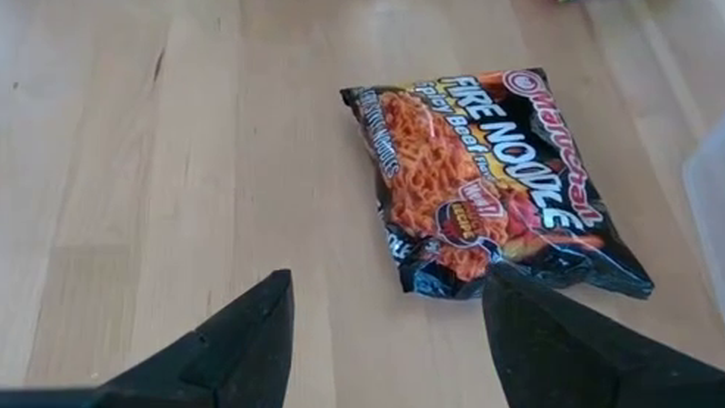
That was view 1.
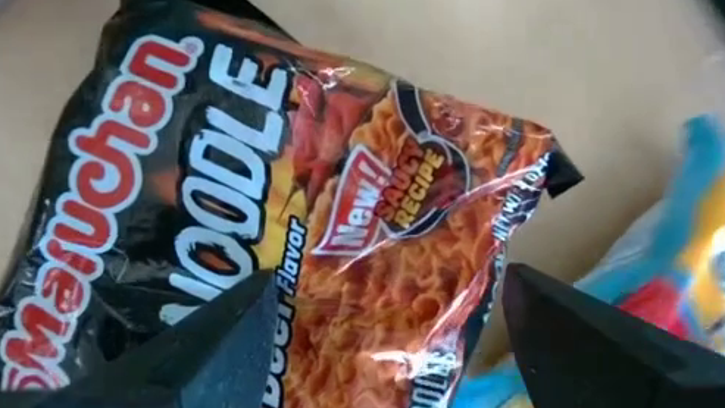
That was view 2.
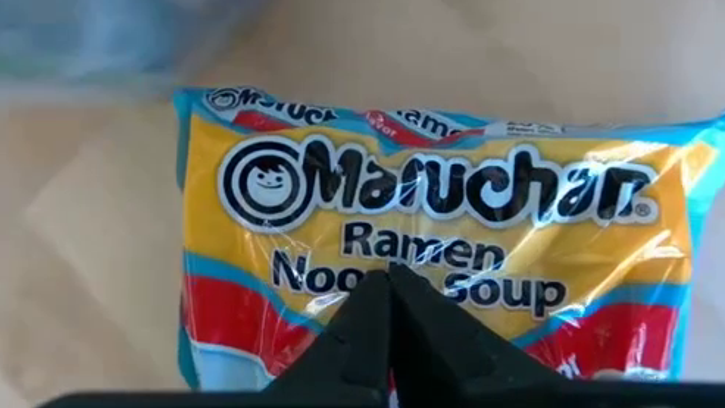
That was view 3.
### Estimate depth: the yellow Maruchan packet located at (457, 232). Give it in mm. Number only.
103

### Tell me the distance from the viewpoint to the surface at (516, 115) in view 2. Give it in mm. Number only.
149

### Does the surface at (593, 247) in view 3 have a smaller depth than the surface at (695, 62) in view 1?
yes

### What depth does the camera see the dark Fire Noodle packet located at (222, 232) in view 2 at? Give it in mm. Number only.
91

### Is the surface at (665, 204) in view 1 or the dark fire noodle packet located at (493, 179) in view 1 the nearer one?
dark fire noodle packet located at (493, 179) in view 1

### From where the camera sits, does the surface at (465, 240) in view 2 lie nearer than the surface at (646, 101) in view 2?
yes

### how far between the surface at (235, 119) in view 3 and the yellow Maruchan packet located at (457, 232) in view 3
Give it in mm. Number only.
55

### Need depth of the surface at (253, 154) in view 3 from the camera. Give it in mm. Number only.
104

